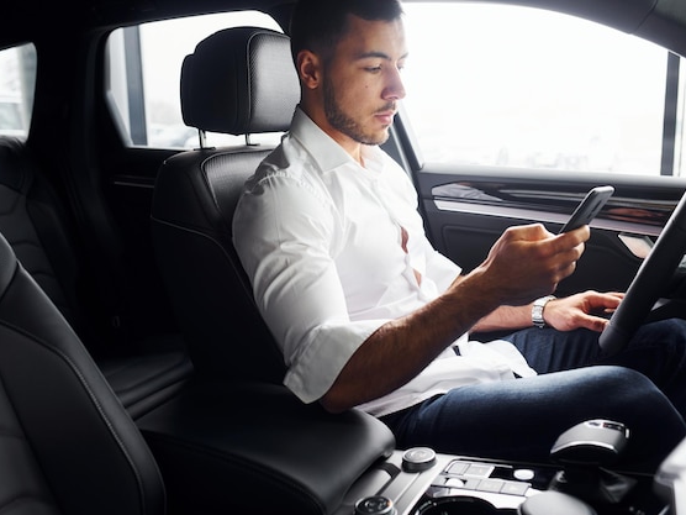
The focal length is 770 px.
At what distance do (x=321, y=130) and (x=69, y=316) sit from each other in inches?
51.4

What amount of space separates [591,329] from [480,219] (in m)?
0.66

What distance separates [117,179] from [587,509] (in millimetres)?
2108

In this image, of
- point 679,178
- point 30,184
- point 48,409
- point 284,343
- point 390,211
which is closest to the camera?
point 48,409

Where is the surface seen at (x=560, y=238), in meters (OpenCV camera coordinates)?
(0.33, -0.03, 1.17)

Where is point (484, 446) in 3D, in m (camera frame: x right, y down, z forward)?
(0.25, 0.33, 1.36)

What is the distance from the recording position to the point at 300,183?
148 cm

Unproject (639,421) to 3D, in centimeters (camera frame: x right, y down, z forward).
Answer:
(48, 26, 124)

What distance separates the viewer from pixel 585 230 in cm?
116

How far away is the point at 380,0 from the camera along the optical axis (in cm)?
157

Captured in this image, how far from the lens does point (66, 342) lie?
116 cm

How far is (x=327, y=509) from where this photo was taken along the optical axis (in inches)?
44.6

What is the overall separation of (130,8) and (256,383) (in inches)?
59.5

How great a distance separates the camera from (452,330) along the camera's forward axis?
4.16ft

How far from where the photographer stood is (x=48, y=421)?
1.14 meters

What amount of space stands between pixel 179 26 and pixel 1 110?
1163 mm

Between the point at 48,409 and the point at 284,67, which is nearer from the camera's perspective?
the point at 48,409

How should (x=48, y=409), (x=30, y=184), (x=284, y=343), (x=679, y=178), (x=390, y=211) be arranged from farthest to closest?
1. (x=30, y=184)
2. (x=679, y=178)
3. (x=390, y=211)
4. (x=284, y=343)
5. (x=48, y=409)

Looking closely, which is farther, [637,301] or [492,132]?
[492,132]

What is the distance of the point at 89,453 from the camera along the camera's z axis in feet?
3.79

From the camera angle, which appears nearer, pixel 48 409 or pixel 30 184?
pixel 48 409

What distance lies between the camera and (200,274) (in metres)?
1.49

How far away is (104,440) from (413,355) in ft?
1.64
